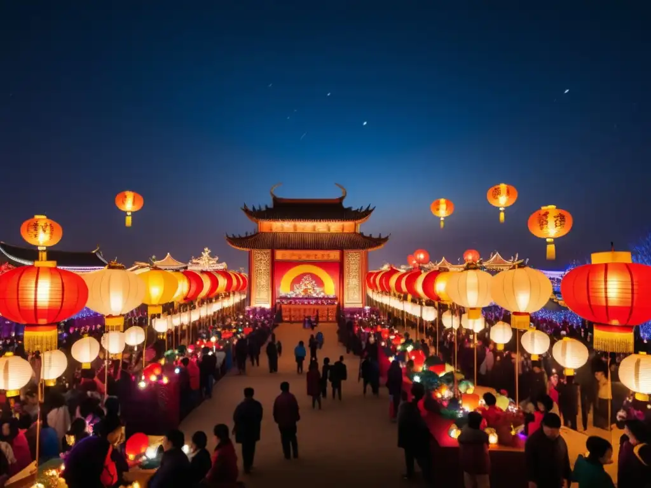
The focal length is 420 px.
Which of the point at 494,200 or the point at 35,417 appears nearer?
the point at 35,417

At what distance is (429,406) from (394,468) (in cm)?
97

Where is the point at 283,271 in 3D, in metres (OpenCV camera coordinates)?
(-2.58, 1.68, 25.81)

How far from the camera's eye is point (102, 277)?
622 centimetres

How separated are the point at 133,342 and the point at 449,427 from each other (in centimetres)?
654

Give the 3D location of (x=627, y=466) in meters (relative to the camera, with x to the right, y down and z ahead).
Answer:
(2.68, 1.97, 3.70)

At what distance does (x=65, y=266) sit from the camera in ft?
82.9

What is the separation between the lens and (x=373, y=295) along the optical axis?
24.6 metres

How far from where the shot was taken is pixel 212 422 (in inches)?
310

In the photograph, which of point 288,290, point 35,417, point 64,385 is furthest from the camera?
point 288,290

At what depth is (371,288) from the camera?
24.8m

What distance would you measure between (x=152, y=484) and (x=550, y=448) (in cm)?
346

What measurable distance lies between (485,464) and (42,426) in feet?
16.5

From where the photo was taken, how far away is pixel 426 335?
16.6 m

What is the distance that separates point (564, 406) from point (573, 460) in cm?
145

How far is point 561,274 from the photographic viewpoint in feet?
87.5

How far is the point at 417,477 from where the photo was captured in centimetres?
545

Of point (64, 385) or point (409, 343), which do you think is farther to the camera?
point (409, 343)

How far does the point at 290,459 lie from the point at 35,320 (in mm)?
3869

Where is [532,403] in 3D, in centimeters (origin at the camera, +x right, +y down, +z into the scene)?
(282, 217, 566)

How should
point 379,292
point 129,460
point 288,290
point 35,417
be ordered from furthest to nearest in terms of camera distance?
point 288,290 → point 379,292 → point 35,417 → point 129,460

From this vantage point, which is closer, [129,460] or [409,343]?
[129,460]

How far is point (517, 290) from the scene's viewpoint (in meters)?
5.99
